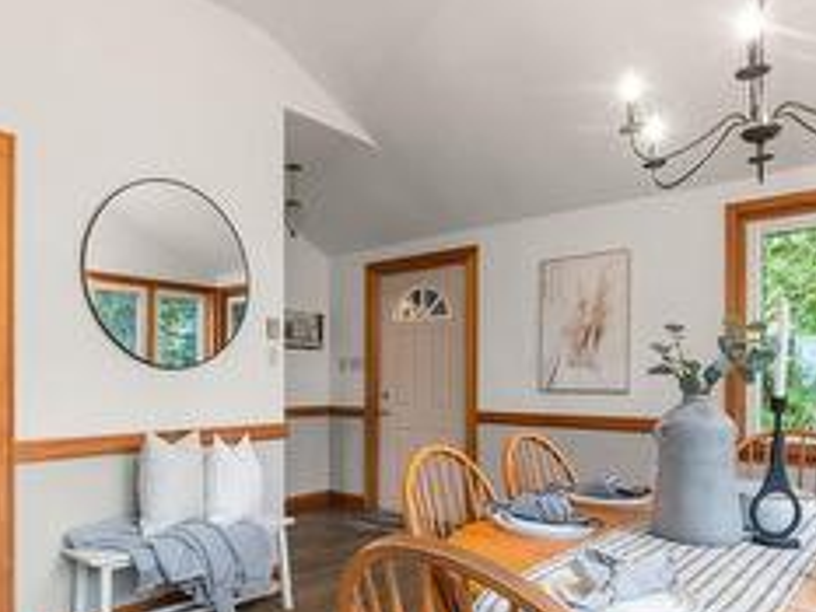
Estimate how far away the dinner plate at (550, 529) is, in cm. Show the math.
Opposite edges: (491, 520), (592, 533)
True size: about 23.9 cm
Apparent size = sqrt((592 - 491)^2 + (533 - 520)^2) = 102 px
Focal length: about 700 px
Depth = focal length * true size / apparent size = 700 * 23.9 / 102 = 164.0 cm
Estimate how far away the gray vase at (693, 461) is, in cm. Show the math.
Opposite edges: (699, 394), (699, 545)
True size: about 33.9 cm
Apparent size = 545 - 394 = 151 px
Depth = focal length * true size / apparent size = 700 * 33.9 / 151 = 157.2 cm
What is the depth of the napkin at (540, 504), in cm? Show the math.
Opposite edges: (496, 507), (576, 508)
True size: about 19.9 cm
Apparent size = sqrt((576 - 496)^2 + (508 - 507)^2) = 80 px
Depth = focal length * true size / apparent size = 700 * 19.9 / 80 = 174.1 cm
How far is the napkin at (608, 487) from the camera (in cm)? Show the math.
Opposite edges: (574, 488), (651, 488)
True size: about 22.7 cm
Apparent size = 651 - 574 = 77 px
Depth = focal length * true size / apparent size = 700 * 22.7 / 77 = 206.4 cm
